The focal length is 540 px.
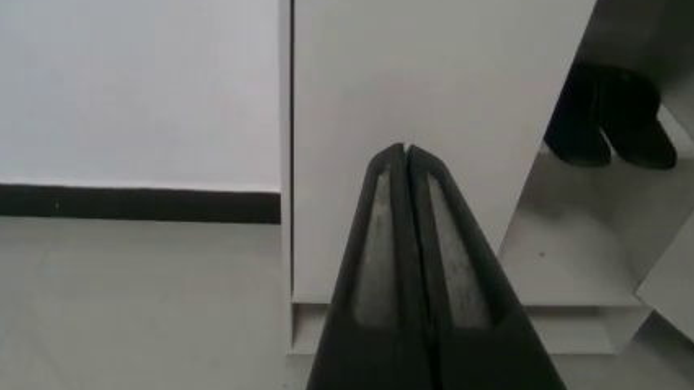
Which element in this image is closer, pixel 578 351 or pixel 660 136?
pixel 660 136

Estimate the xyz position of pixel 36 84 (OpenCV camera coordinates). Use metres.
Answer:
(-0.388, -0.140, 0.675)

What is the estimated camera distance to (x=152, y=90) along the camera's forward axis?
26.91 inches

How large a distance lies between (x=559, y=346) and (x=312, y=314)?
0.335 m

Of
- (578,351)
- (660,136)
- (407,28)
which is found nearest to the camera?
(407,28)

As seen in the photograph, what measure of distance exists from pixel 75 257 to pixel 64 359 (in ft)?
0.522

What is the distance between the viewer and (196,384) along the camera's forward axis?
0.655 meters

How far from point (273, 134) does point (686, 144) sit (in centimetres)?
49.6

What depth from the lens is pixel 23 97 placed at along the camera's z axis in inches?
27.02

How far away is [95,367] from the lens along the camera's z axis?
2.172 ft

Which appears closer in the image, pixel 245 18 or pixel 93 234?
pixel 245 18

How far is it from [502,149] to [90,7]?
0.486 metres

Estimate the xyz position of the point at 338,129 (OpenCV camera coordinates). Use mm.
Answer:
(-6, -53, 430)

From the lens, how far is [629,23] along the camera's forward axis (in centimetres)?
64.0

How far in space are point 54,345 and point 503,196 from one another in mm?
576

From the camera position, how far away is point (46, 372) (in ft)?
2.150

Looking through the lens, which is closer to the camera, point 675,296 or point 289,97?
point 289,97

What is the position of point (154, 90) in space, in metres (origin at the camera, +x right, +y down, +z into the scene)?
(-0.245, -0.134, 0.684)

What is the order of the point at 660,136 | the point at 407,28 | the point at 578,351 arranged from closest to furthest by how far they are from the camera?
1. the point at 407,28
2. the point at 660,136
3. the point at 578,351

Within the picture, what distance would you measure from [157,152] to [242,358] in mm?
303

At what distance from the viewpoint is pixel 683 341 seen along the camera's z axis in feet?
2.454

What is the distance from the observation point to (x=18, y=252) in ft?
2.534

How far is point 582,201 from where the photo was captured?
0.748m
